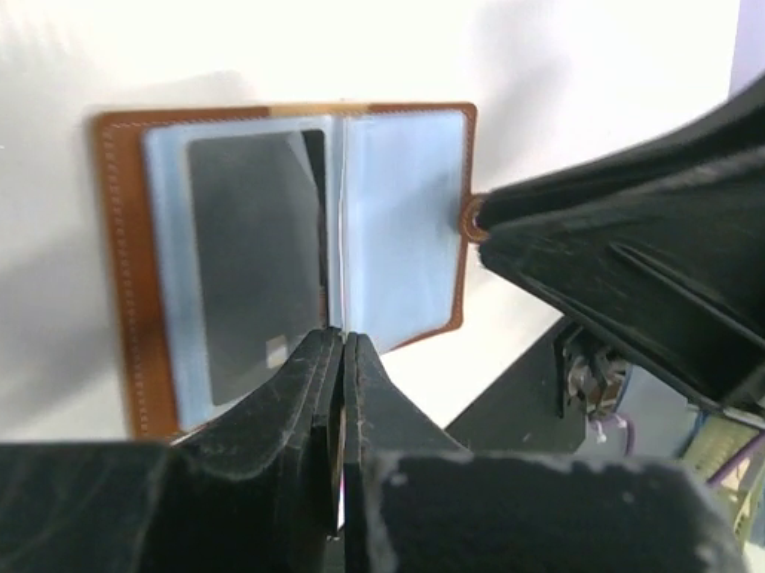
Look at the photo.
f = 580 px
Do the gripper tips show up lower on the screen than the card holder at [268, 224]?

yes

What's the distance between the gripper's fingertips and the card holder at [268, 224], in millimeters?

61

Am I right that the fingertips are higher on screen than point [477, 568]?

yes

